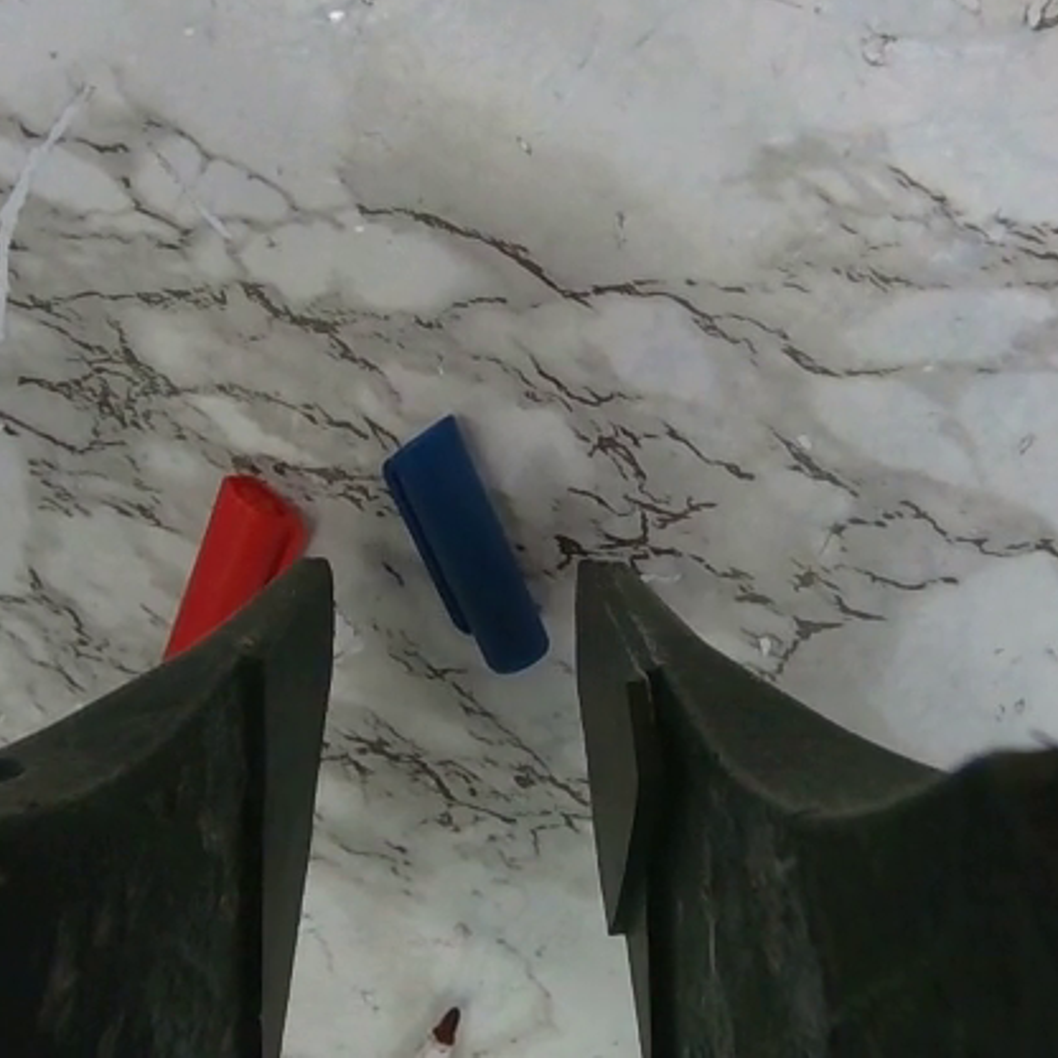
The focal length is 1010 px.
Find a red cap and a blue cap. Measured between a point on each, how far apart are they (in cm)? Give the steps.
Red cap: pixel (255, 537), depth: about 15.6 cm
Blue cap: pixel (436, 487), depth: about 15.2 cm
Offset in the image plane: about 3.0 cm
Depth offset = 15.6 - 15.2 = 0.4 cm
Total distance = sqrt(offset in the image plane^2 + depth offset^2) = sqrt(3.0^2 + 0.4^2) = 3.0 cm
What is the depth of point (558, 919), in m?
0.183
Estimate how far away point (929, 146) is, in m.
0.144
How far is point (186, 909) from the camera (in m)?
0.073
